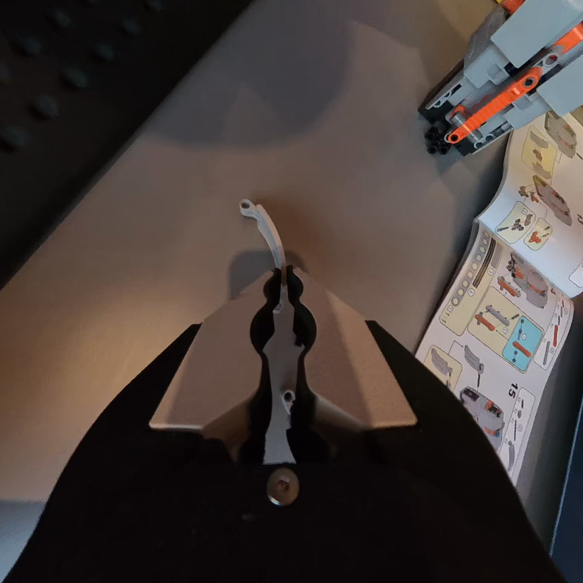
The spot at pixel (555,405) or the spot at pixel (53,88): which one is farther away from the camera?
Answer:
spot at pixel (555,405)
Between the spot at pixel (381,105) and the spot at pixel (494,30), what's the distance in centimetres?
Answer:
7.3
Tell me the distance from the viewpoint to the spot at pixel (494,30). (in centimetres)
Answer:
16.5
